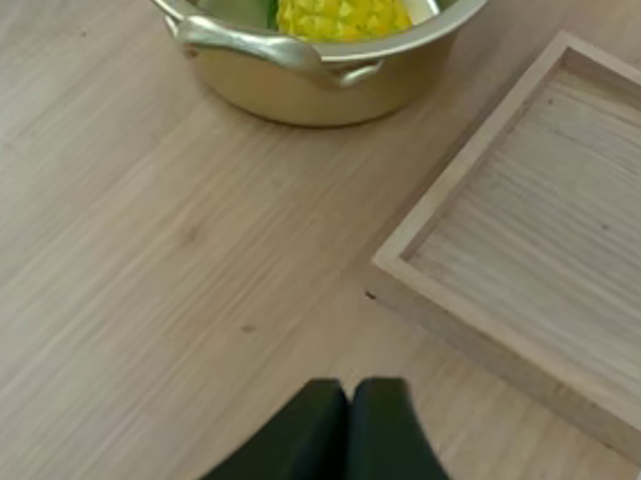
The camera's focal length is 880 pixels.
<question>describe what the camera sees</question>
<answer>A gold metal pot holding a bumpy yellow item sits on a wood-grain surface near a shallow wooden tray, with dark gripper fingers at the bottom edge.</answer>
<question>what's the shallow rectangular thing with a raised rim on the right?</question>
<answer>A wooden tray</answer>
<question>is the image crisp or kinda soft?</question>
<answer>Somewhat soft and blurry</answer>
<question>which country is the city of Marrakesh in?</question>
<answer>Morocco</answer>
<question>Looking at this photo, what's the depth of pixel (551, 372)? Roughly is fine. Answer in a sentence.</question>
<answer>The estimated depth of pixel (551, 372) from the camera is 13 inches.</answer>
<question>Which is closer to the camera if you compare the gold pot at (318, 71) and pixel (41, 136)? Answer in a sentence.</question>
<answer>Looking at the gold pot at (318, 71) and pixel (41, 136), what sits nearer the lens is the gold pot at (318, 71).</answer>
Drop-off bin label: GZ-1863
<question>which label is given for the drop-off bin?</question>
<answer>The drop-off bin label is GZ-1863.</answer>
